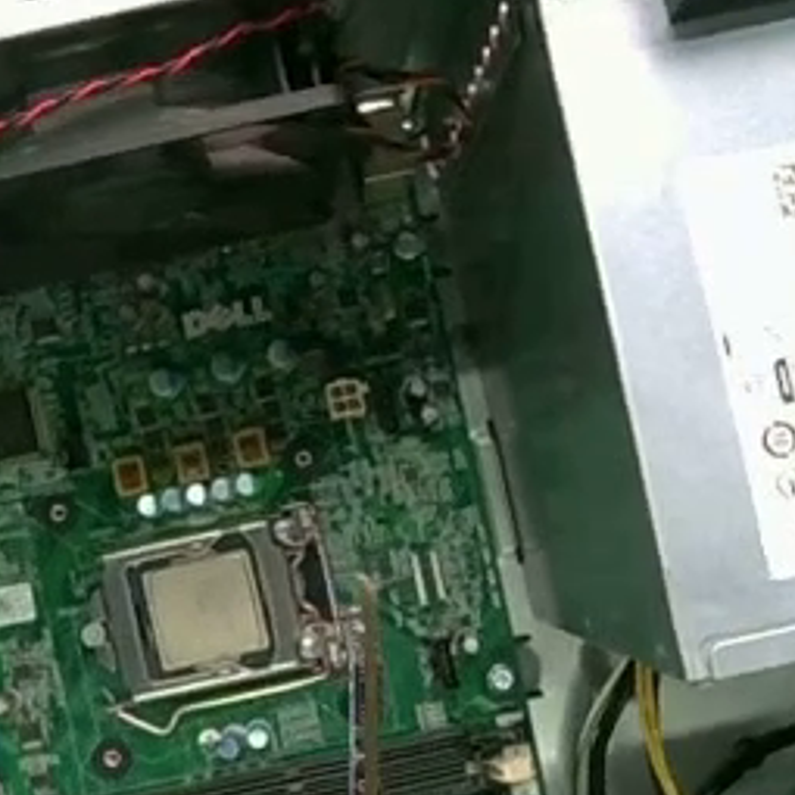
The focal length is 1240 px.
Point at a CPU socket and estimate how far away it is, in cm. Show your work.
Position in the image: (210, 606)
Endpoints: (111, 632), (327, 586)
Size in the image = √((327 - 111)² + (632 - 586)²) = 221 px
Real size ≈ 6.5 cm
Depth = focal length × real size / size in the image = 1240 × 6.5 / 221 = 36.5 cm
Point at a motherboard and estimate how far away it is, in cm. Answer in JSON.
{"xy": [29, 565], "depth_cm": 36.9}
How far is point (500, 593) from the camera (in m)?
0.37
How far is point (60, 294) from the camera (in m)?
0.37
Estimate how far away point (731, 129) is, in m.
0.23
